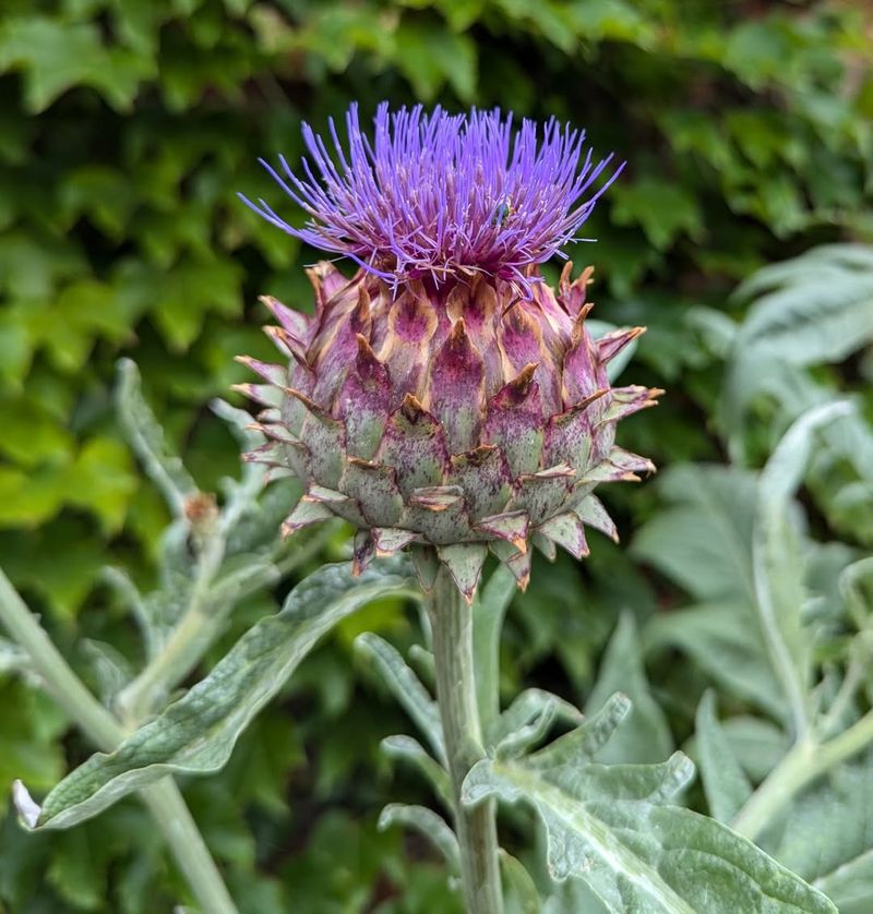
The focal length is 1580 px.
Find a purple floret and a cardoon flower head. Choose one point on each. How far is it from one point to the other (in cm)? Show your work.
Purple floret: at (443, 194), depth ≈ 30.3 cm
Cardoon flower head: at (446, 350), depth ≈ 29.7 cm
Offset in the image plane ≈ 3.0 cm
Depth offset = 30.3 - 29.7 = 0.6 cm
Distance = √(offset in the image plane² + depth offset²) = √(3.0² + 0.6²) = 3.1 cm
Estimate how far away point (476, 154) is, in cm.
31.1
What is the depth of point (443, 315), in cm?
30.3
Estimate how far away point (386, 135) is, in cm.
30.7
